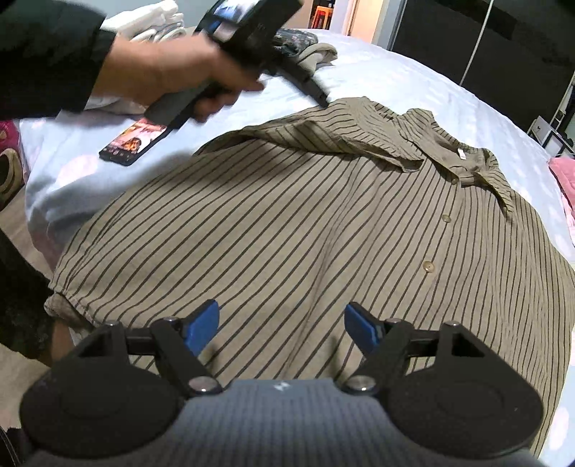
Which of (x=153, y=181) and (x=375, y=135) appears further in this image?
(x=375, y=135)

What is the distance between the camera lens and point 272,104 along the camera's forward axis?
0.466 metres

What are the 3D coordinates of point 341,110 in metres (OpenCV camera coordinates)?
(0.103, -0.233, 0.422)

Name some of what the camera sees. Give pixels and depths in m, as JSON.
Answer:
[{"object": "phone", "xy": [137, 140], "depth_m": 0.351}]

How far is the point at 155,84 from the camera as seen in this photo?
0.638 feet

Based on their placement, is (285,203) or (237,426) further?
(285,203)

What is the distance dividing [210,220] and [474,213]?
0.378m

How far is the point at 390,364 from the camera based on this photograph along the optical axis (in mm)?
65

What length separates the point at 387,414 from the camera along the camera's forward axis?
0.045 m

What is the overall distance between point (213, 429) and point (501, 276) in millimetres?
393

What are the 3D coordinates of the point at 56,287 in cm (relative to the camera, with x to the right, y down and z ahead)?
(-21.0, 4.1, 17.9)

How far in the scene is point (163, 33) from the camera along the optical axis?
355 mm

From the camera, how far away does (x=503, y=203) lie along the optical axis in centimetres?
35.6

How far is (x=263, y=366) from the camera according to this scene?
190 millimetres

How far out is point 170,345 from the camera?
0.241 ft

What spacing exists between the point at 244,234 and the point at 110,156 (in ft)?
0.864

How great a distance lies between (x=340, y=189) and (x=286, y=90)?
0.334 metres
